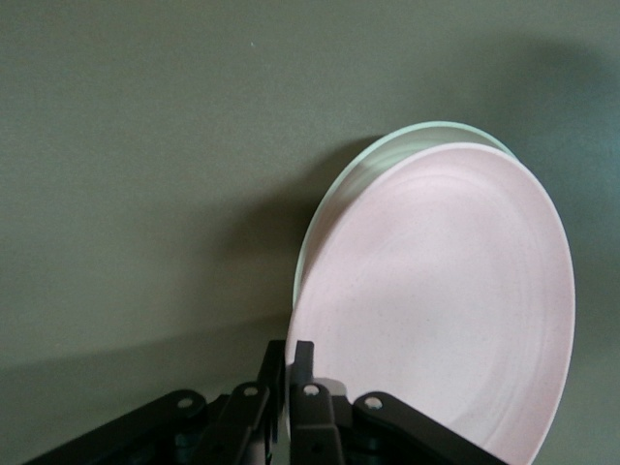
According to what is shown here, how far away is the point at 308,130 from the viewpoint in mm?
201

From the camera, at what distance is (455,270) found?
20.3 centimetres

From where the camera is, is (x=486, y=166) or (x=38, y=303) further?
(x=486, y=166)

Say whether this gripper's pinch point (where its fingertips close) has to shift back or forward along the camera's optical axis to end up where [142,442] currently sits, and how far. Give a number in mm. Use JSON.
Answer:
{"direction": "back", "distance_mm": 67}

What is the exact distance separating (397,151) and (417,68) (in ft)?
0.202

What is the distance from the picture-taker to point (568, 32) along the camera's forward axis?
274 millimetres

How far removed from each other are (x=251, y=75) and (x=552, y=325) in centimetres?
22.0

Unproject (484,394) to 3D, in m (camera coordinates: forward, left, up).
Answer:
(0.216, -0.099, -0.092)

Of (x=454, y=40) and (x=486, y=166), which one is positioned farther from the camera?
(x=454, y=40)

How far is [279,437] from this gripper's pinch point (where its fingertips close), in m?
0.051

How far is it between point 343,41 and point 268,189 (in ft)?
0.302

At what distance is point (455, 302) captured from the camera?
207mm

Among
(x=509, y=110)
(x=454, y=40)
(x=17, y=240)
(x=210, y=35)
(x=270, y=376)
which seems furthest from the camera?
(x=509, y=110)

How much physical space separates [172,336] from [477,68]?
0.806 ft

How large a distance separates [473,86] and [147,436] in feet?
0.847

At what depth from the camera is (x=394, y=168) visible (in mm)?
173

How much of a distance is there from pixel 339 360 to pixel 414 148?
12.0cm

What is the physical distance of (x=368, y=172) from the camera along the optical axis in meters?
0.193

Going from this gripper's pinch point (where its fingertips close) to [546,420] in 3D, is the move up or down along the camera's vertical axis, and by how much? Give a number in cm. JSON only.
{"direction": "down", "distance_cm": 4.4}

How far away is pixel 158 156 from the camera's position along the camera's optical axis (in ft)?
0.567

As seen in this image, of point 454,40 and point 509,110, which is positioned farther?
point 509,110

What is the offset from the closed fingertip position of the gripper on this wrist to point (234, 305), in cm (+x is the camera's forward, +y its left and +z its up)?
(2.9, 3.0, 2.7)

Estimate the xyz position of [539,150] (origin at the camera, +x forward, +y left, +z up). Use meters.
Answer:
(0.273, -0.166, 0.063)

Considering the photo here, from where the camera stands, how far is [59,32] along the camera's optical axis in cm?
15.3

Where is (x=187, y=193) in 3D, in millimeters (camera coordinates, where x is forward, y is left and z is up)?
(179, 60, 21)

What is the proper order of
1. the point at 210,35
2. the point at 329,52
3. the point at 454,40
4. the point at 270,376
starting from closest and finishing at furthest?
the point at 270,376
the point at 210,35
the point at 329,52
the point at 454,40

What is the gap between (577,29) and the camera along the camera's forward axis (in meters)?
0.278
